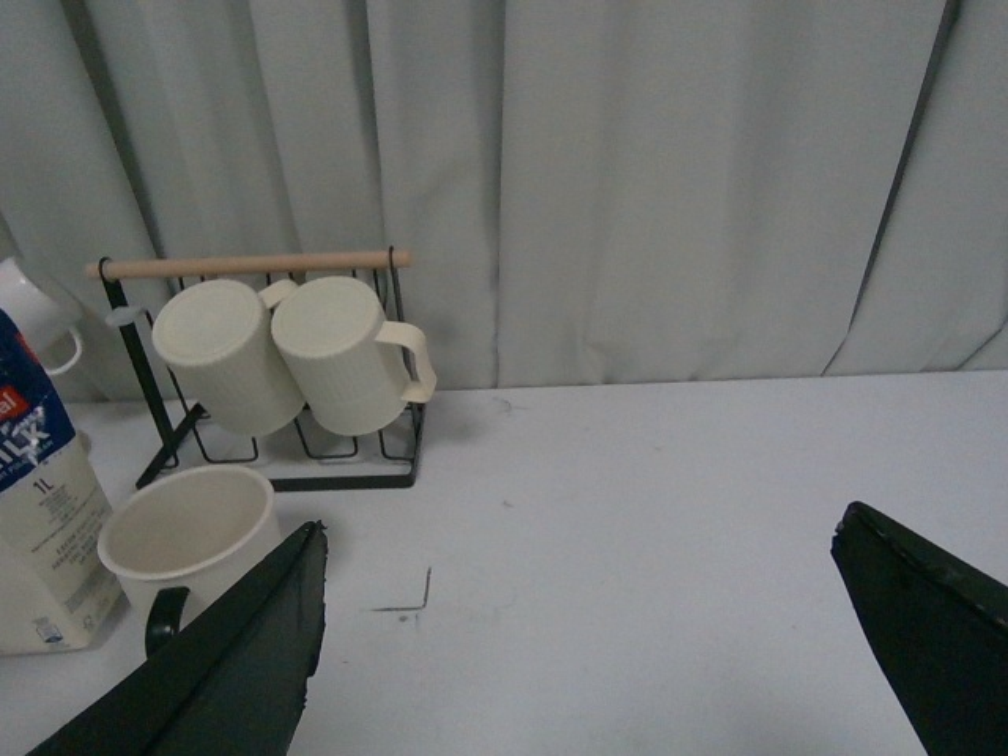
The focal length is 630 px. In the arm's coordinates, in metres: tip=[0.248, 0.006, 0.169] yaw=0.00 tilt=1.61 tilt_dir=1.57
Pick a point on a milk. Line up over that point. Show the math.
Milk: at (40, 522)
Spot straight below the gripper: below the image
Offset right in the image ≈ -0.262 m
Offset up in the image ≈ 0.181 m
Image right, in the arm's axes = (cos(yaw), sin(yaw)) = (cos(0.00), sin(0.00)) = (1.000, 0.000)
Image up, in the arm's axes = (-sin(yaw), cos(yaw)) = (0.000, 1.000)
Move = offset right · image right + offset up · image up = -0.262 · (1.000, 0.000) + 0.181 · (0.000, 1.000) = (-0.262, 0.181) m
Goal = tip + move = (0.248, 0.006) + (-0.262, 0.181) = (-0.014, 0.187) m
Distance to move = √((-0.262)² + 0.181²) = 0.318 m
Already lined up (within 0.02 m)? 0.318 ≥ 0.02, so no
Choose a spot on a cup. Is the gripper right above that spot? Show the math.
Cup: at (181, 537)
Spot straight below the gripper: below the image
Offset right in the image ≈ -0.225 m
Offset up in the image ≈ 0.234 m
Image right, in the arm's axes = (cos(yaw), sin(yaw)) = (cos(0.00), sin(0.00)) = (1.000, 0.000)
Image up, in the arm's axes = (-sin(yaw), cos(yaw)) = (0.000, 1.000)
Move = offset right · image right + offset up · image up = -0.225 · (1.000, 0.000) + 0.234 · (0.000, 1.000) = (-0.225, 0.234) m
Goal = tip + move = (0.248, 0.006) + (-0.225, 0.234) = (0.023, 0.240) m
Distance to move = √((-0.225)² + 0.234²) = 0.325 m
Lined up (within 0.02 m)? 0.325 ≥ 0.02, so no
